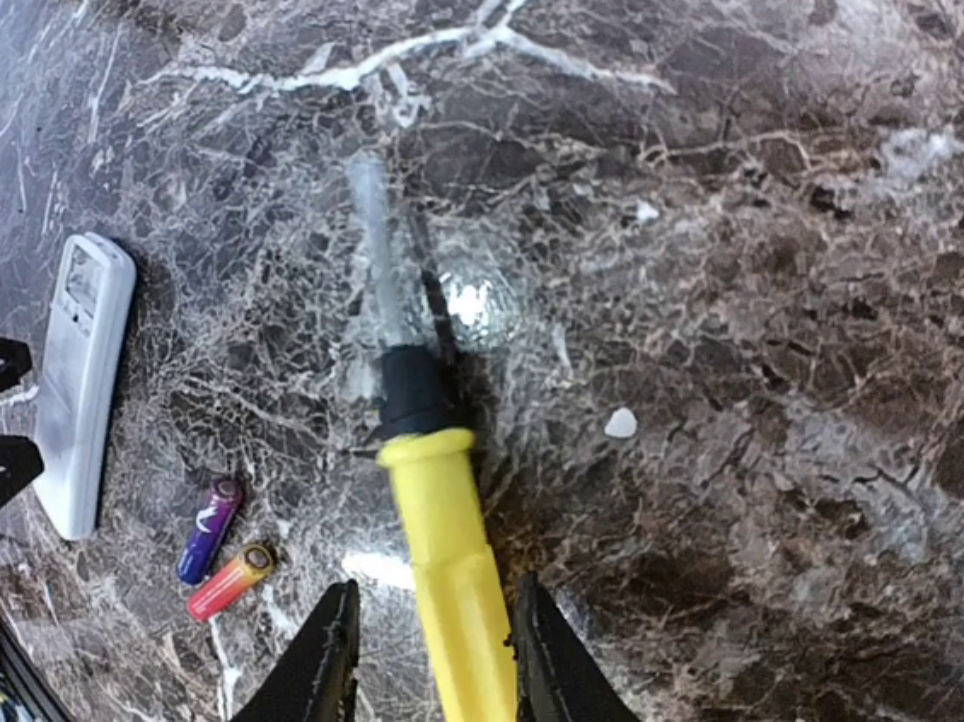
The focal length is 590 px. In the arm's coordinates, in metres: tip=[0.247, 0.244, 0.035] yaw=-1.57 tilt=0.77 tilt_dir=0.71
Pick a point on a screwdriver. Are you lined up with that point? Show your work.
Screwdriver: pixel (425, 453)
Where the gripper would land if it went straight down: (467, 592)
Error right in the image: about -0.012 m
Error up in the image: about 0.026 m
Image right, in the arm's axes = (cos(yaw), sin(yaw)) = (cos(-1.57), sin(-1.57)) = (0.001, -1.000)
Image up, in the arm's axes = (-sin(yaw), cos(yaw)) = (1.000, 0.001)
Move = error right * image right + error up * image up = -0.012 * (0.001, -1.000) + 0.026 * (1.000, 0.001) = (0.026, 0.012) m
Target = tip + move = (0.247, 0.244) + (0.026, 0.012) = (0.273, 0.256) m
Distance to move = sqrt(0.026^2 + 0.012^2) = 0.029 m
Lined up (within 0.02 m)? 0.029 >= 0.02, so no
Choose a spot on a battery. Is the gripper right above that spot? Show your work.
Battery: pixel (224, 499)
Where the gripper would land if it went straight down: (467, 592)
Error right in the image: about -0.087 m
Error up in the image: about 0.005 m
Image right, in the arm's axes = (cos(yaw), sin(yaw)) = (cos(-1.57), sin(-1.57)) = (0.001, -1.000)
Image up, in the arm's axes = (-sin(yaw), cos(yaw)) = (1.000, 0.001)
Move = error right * image right + error up * image up = -0.087 * (0.001, -1.000) + 0.005 * (1.000, 0.001) = (0.005, 0.087) m
Target = tip + move = (0.247, 0.244) + (0.005, 0.087) = (0.252, 0.331) m
Distance to move = sqrt(0.005^2 + 0.087^2) = 0.087 m
Lined up (within 0.02 m)? 0.087 >= 0.02, so no
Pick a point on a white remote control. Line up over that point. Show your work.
White remote control: pixel (96, 282)
Where the gripper would land if it went straight down: (467, 592)
Error right in the image: about -0.168 m
Error up in the image: about 0.077 m
Image right, in the arm's axes = (cos(yaw), sin(yaw)) = (cos(-1.57), sin(-1.57)) = (0.001, -1.000)
Image up, in the arm's axes = (-sin(yaw), cos(yaw)) = (1.000, 0.001)
Move = error right * image right + error up * image up = -0.168 * (0.001, -1.000) + 0.077 * (1.000, 0.001) = (0.077, 0.168) m
Target = tip + move = (0.247, 0.244) + (0.077, 0.168) = (0.324, 0.412) m
Distance to move = sqrt(0.077^2 + 0.168^2) = 0.185 m
Already lined up (within 0.02 m)? 0.185 >= 0.02, so no
